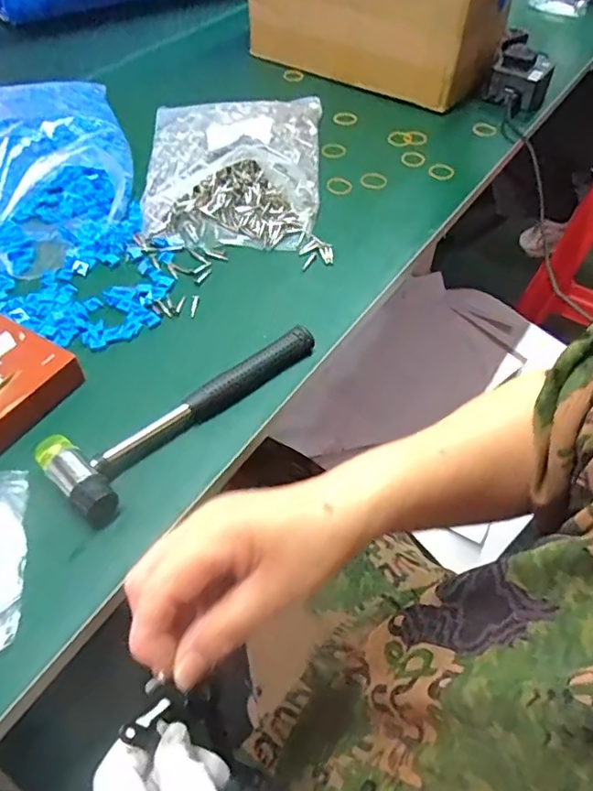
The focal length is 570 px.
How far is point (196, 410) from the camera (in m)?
0.46
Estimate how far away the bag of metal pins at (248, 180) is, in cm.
69.0
